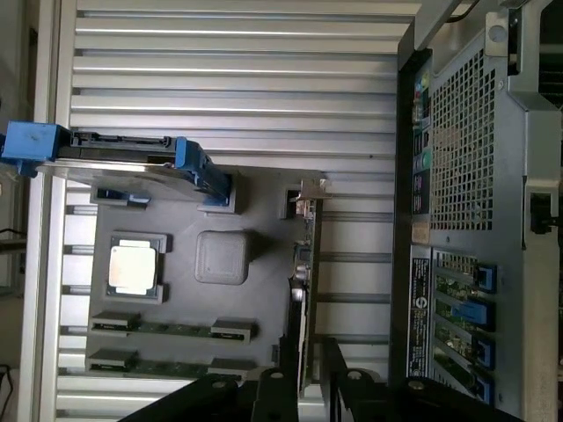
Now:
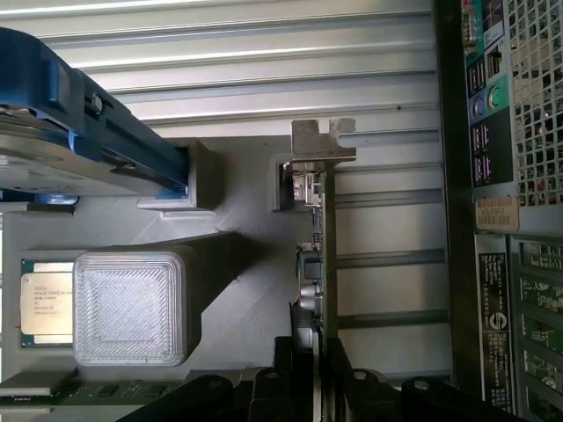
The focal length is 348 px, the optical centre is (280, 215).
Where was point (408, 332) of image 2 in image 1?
[364, 308]
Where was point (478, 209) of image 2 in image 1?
[413, 229]
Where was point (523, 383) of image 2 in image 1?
[433, 343]
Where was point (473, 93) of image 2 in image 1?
[416, 154]
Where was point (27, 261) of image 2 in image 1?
[115, 238]
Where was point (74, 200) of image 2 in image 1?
[147, 200]
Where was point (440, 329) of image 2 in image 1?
[384, 306]
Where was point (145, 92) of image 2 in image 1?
[200, 130]
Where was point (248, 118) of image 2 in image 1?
[269, 154]
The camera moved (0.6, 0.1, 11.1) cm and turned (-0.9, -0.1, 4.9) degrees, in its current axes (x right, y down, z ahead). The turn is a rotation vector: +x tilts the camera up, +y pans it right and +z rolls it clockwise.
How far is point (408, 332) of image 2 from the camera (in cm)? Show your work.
Match in image 1: (364, 308)
Lens distortion: small
Corrected for the turn = (364, 308) rotated by (0.9, 0.1, -4.9) degrees = (372, 295)
Shift in y = 295 − 332 = -37 px
Pixels from centre = 295 − 215 = 80 px
Depth = (focal length × move down − pixels from centre × move ahead) ÷ shift = (348 × 0.1 − 80 × 11.1) ÷ (-37) = (34.8 − 888) ÷ (-37) = -853.2 ÷ (-37) = 23.1 cm
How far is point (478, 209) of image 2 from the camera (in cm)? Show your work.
Match in image 1: (413, 229)
Lens distortion: small
Corrected for the turn = (413, 229) rotated by (0.9, 0.1, -4.9) degrees = (414, 212)
Shift in x = 414 − 478 = -64 px
Pixels from centre = 414 − 280 = 134 px
Depth = (focal length × move right − pixels from centre × move ahead) ÷ shift = (348 × 0.6 − 134 × 11.1) ÷ (-64) = (208.8 − 1487.4) ÷ (-64) = -1278.6 ÷ (-64) = 20.0 cm
